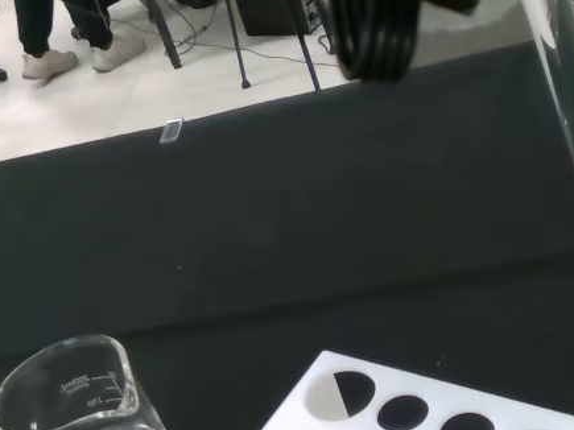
Prompt: What depth does the camera see the surface at (x=8, y=148) at (inches)? Format: JSON
Response: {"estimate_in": 117.6}

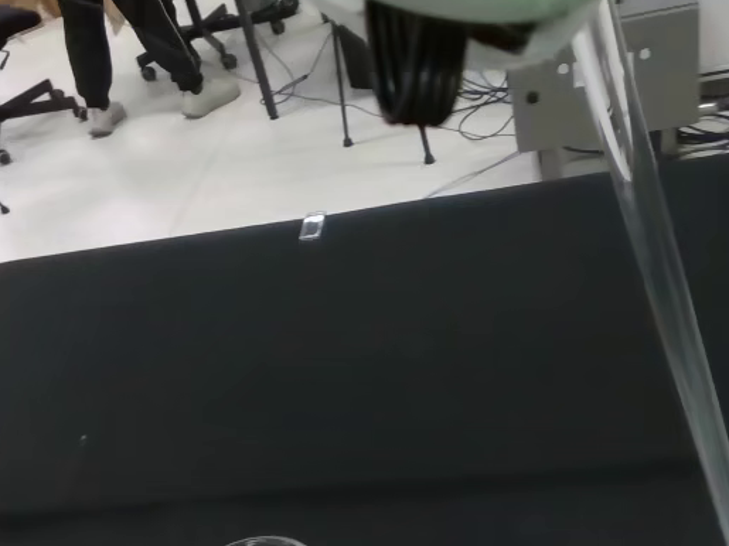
Prompt: What depth does the camera see the surface at (x=660, y=132) at (inches)? Format: JSON
Response: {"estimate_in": 86.3}

